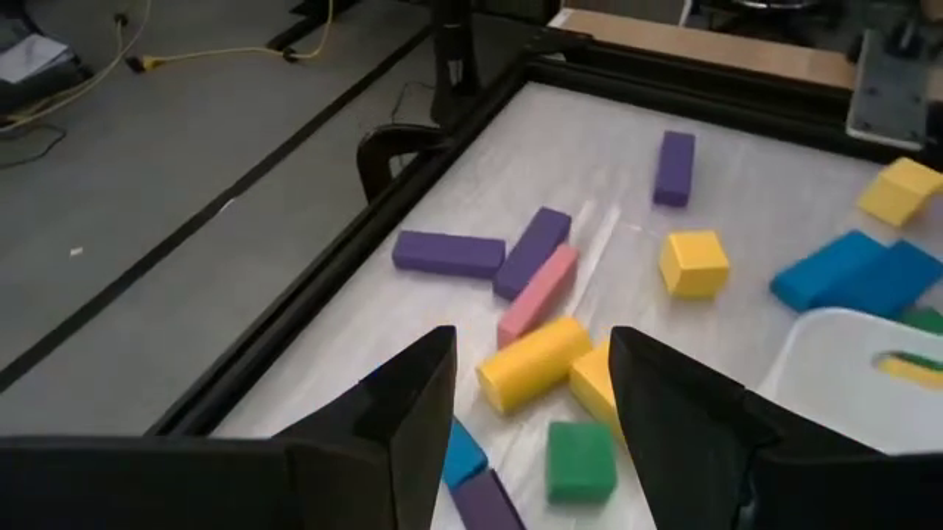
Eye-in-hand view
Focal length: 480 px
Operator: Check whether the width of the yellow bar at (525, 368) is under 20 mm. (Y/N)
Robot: N
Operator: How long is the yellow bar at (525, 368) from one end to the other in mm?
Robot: 65 mm
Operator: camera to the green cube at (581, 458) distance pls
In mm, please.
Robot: 223 mm
